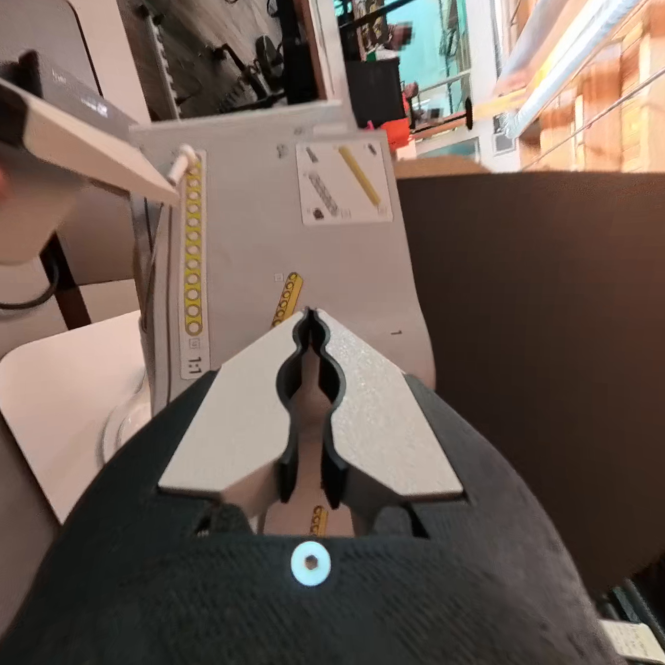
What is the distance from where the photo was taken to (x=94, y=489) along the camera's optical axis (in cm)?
6.0

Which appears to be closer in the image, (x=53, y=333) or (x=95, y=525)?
(x=95, y=525)

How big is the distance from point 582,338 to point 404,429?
205 mm

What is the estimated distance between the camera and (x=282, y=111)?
18.5 cm

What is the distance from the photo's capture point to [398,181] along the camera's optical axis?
0.621 ft

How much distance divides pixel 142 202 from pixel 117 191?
7.93 inches

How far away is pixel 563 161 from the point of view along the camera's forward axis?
16.308ft

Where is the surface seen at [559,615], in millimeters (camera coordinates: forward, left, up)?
(49, -33, -42)

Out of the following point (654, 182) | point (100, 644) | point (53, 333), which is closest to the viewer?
point (100, 644)

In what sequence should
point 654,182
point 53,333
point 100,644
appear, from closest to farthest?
1. point 100,644
2. point 53,333
3. point 654,182

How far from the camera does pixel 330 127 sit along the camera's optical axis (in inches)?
7.31

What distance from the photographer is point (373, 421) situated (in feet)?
0.261

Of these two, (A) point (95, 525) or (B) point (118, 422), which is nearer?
(A) point (95, 525)

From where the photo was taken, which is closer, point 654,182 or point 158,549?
point 158,549

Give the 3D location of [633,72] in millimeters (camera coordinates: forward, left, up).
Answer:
(3797, -3225, 2801)

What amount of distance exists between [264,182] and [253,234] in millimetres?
31

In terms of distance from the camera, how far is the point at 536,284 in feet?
0.692

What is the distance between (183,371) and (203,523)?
0.102 m

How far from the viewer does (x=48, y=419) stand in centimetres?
22.0

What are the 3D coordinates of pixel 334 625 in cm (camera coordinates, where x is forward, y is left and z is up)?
(4.3, 0.0, -4.0)

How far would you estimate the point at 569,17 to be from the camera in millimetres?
3813

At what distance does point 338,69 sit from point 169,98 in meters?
0.827

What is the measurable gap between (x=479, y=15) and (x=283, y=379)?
7219 millimetres
